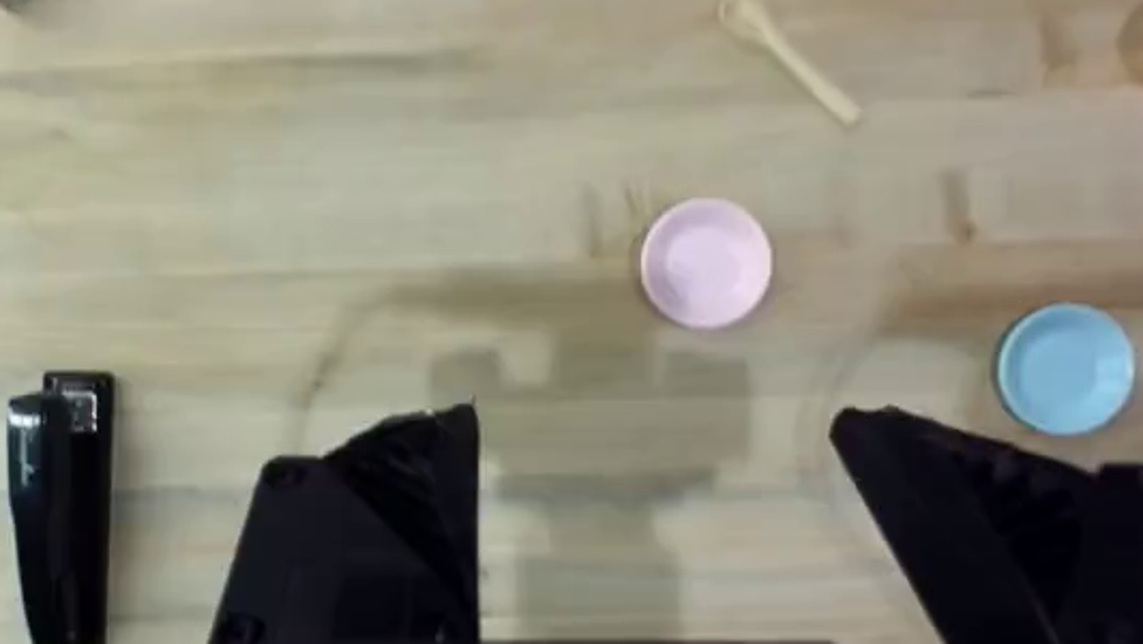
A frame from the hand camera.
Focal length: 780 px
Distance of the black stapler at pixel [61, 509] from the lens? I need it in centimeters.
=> 47.0 centimeters
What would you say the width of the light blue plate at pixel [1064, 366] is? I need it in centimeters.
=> 8.4 centimeters
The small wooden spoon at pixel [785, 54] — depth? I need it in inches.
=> 19.0 inches
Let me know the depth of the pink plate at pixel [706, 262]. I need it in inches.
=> 19.1 inches
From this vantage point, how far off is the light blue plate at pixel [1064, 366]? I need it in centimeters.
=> 47.9 centimeters
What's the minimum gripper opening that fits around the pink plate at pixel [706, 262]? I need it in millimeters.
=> 81 millimeters
